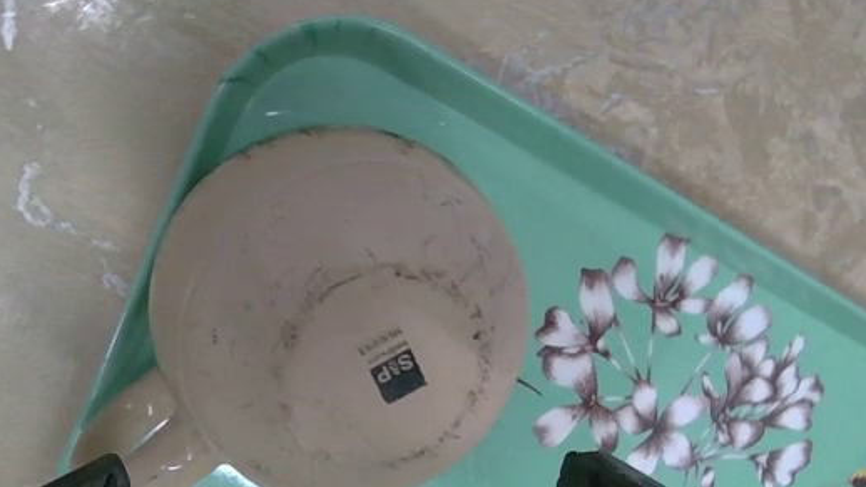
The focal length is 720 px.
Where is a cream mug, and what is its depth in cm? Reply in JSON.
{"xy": [338, 290], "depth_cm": 15.3}
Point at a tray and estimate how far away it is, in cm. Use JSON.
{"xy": [766, 385], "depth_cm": 32.6}
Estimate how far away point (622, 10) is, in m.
0.248
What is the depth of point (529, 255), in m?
0.266
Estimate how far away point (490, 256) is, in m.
0.169
